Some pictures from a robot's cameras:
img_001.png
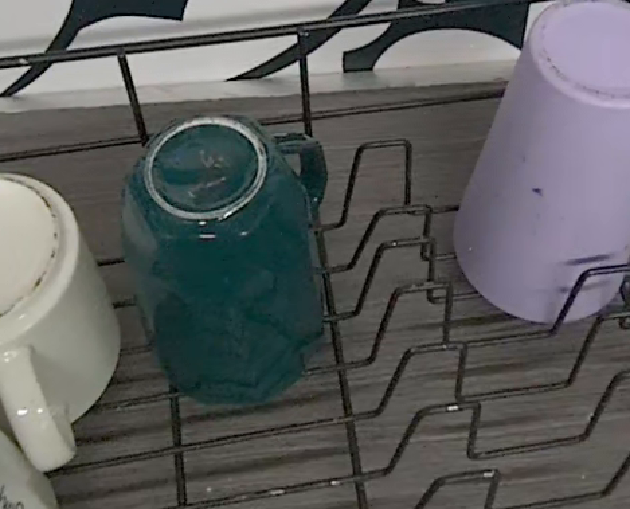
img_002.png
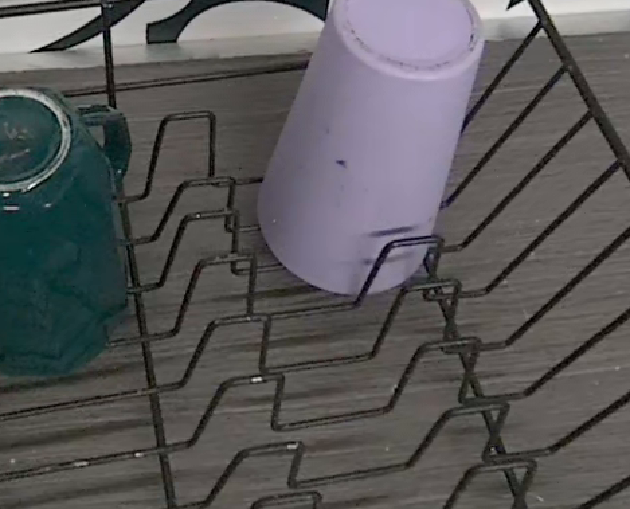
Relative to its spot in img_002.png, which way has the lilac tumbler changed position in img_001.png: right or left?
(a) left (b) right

b

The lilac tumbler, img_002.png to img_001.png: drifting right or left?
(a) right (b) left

a

